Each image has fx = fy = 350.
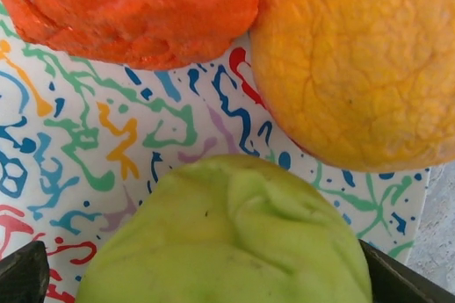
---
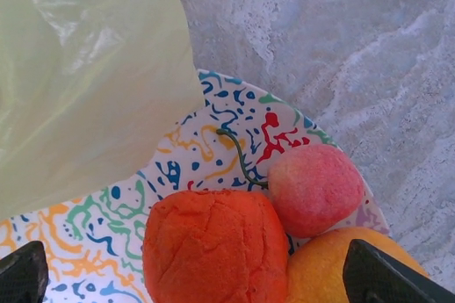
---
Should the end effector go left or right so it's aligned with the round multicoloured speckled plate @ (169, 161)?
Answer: Left.
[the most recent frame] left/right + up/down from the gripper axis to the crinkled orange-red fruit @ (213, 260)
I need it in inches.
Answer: 0.2 inches right, then 0.6 inches down.
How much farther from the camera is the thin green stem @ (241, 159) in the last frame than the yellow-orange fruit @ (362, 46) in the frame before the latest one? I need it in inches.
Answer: 4.4 inches.
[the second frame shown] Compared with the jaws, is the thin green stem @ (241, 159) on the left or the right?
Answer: Right.
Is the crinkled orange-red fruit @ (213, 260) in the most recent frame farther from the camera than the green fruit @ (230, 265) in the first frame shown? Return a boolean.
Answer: True
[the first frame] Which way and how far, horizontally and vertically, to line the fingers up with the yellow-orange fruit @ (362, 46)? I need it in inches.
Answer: 1.1 inches right, then 2.4 inches up.
